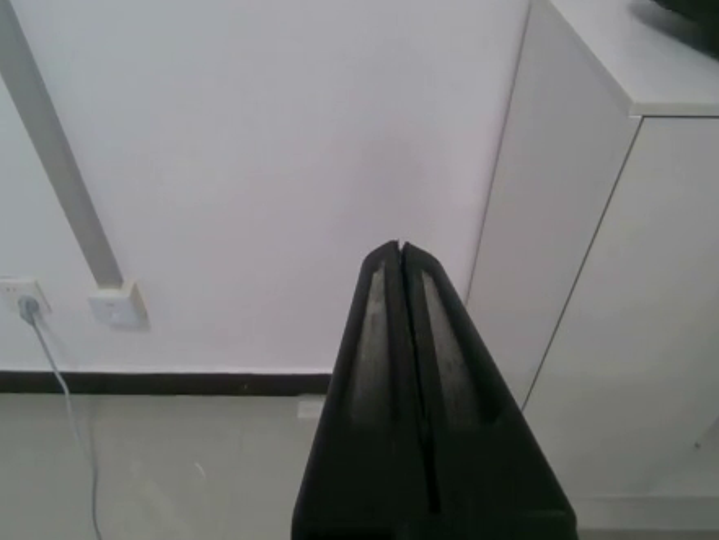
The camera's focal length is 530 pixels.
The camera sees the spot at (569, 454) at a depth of 64.1 centimeters.
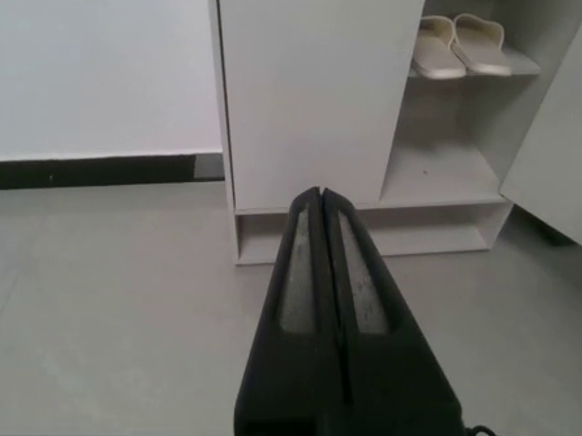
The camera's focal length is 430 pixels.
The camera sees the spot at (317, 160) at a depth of 60.4 centimeters.
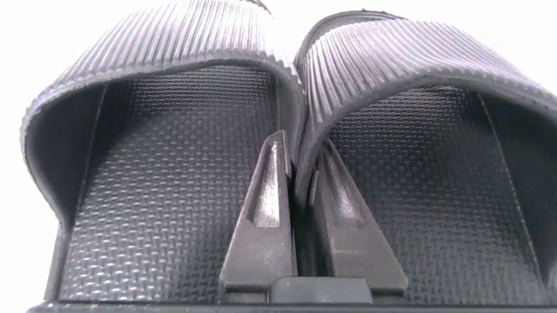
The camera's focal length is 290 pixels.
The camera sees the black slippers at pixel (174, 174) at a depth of 20.2 centimeters.
